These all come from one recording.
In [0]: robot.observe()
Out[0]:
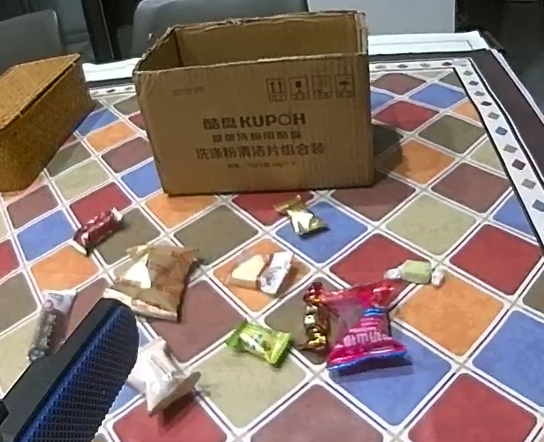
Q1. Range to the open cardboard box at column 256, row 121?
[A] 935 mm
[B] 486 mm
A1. B

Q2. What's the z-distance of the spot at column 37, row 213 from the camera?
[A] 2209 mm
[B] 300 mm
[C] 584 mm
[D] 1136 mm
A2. C

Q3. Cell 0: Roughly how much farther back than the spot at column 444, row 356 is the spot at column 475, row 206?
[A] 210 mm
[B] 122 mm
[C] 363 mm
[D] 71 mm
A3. B

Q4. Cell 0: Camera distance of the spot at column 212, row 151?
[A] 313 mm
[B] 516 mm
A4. B

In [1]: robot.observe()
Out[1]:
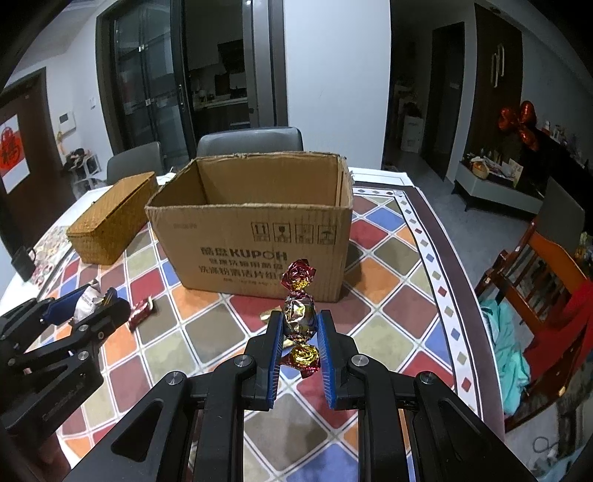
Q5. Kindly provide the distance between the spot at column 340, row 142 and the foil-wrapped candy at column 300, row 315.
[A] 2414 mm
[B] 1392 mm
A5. B

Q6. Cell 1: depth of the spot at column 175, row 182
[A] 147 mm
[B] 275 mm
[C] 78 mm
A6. B

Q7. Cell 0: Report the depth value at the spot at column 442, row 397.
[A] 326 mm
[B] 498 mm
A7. A

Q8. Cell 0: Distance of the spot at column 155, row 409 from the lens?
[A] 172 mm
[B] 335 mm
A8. B

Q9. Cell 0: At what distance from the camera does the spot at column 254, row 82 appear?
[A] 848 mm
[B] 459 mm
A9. B

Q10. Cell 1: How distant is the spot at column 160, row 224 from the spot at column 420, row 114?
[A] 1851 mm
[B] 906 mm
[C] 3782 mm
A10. C

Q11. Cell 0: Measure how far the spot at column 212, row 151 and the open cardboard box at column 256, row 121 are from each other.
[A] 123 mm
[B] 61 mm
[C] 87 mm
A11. B

